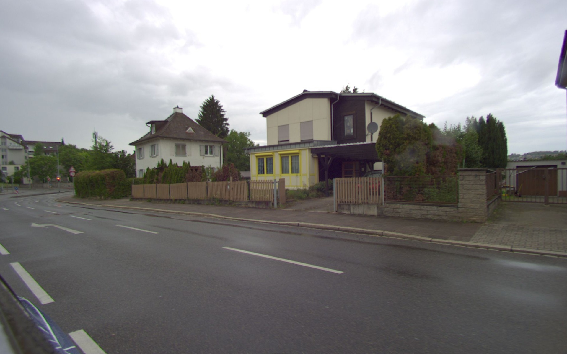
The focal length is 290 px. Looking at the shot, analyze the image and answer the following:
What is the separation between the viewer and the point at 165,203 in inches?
759

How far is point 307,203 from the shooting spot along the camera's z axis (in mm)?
14751

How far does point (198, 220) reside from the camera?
11563 millimetres

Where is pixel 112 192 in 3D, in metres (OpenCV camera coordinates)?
(-14.66, 1.44, 26.00)

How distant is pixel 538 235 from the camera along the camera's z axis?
21.3ft

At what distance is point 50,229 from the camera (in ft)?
32.6

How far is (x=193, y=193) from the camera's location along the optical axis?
17.4 metres

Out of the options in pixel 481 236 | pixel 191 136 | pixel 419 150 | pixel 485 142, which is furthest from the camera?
pixel 191 136

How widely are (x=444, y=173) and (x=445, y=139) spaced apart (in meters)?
1.26

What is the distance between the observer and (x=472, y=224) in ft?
25.9

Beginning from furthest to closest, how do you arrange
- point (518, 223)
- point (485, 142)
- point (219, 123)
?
point (219, 123) → point (485, 142) → point (518, 223)

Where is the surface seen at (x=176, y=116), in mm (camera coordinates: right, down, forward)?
(-12855, -7203, 36784)

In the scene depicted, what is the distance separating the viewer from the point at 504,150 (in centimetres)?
2107

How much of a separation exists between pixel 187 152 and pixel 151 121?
562 centimetres

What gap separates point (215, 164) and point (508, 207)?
31.3 meters

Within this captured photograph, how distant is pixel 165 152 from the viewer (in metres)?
32.5

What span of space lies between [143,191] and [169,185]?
297cm

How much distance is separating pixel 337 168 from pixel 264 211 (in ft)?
38.9

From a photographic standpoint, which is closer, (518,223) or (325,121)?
(518,223)

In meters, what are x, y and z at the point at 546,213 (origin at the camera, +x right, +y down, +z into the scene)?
(7.94, 1.08, 8.75)

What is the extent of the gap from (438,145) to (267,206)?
7.19 metres

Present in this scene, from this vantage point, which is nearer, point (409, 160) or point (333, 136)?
point (409, 160)

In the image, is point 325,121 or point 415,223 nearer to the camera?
point 415,223
